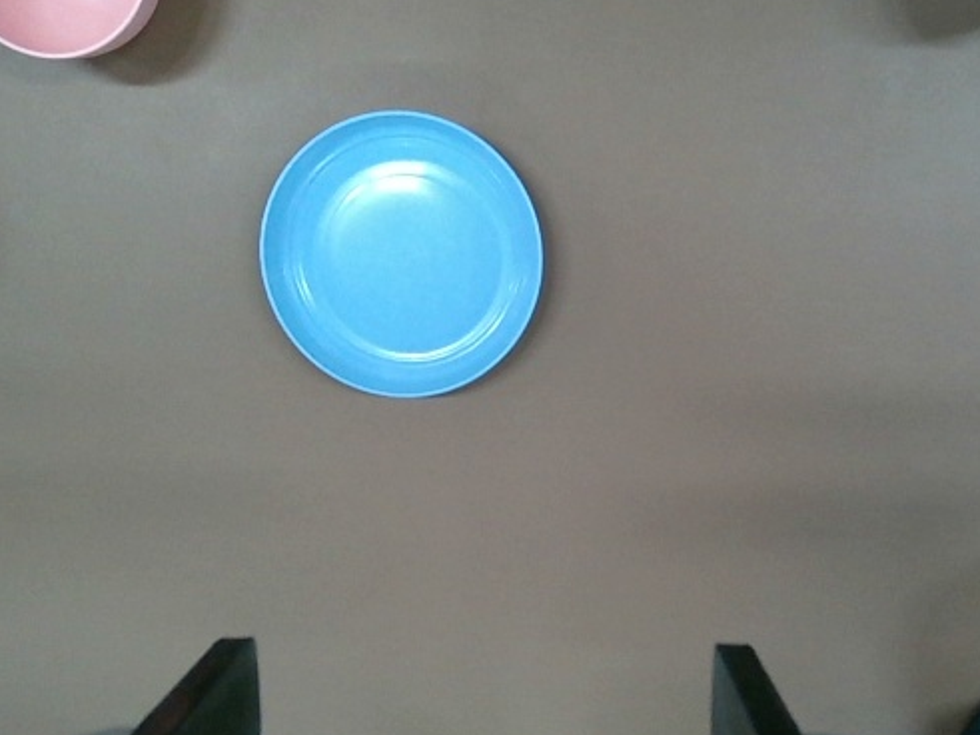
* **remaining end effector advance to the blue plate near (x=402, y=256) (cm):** 40.9
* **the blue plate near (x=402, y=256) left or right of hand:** left
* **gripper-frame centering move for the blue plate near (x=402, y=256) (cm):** 8.7 to the left, 10.3 up
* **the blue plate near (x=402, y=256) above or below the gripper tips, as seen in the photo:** above
